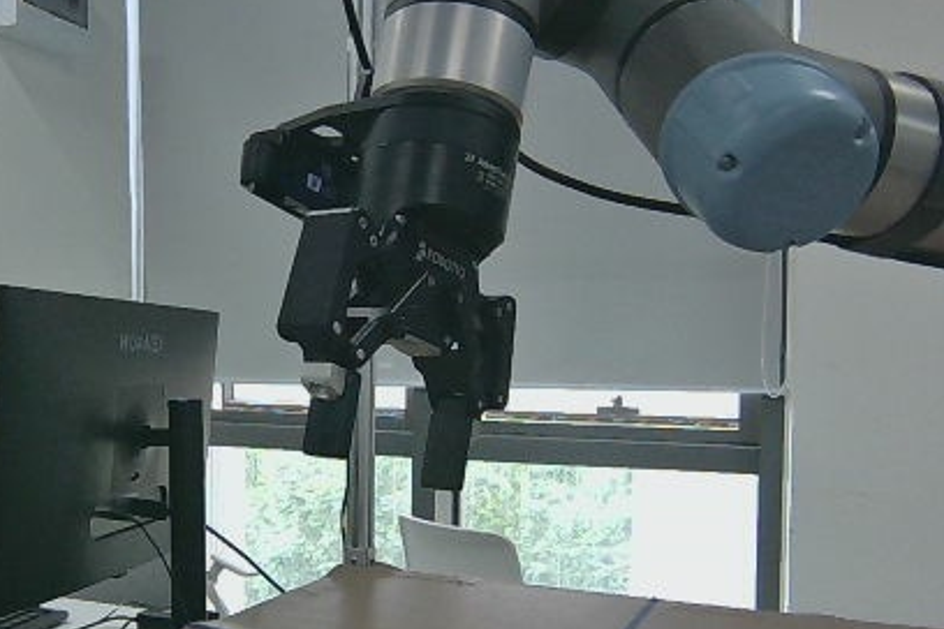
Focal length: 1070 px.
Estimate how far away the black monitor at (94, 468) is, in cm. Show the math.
Actual size: about 31.0 cm
Edges: (86, 585), (107, 299)
Apparent size = sqrt((107 - 86)^2 + (585 - 299)^2) = 287 px
Distance from the camera = focal length * actual size / apparent size = 1070 * 31.0 / 287 = 115.6 cm
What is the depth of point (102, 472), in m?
1.183
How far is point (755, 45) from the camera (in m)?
0.477
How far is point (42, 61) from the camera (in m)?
2.657
